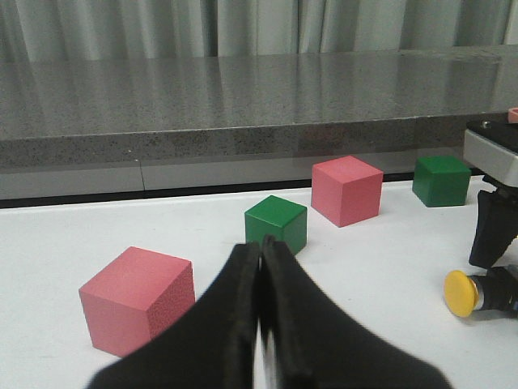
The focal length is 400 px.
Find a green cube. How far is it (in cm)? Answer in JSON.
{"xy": [279, 218], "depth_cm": 40.0}
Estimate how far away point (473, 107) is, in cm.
55.6
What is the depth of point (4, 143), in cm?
48.4
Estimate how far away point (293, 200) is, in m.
0.53
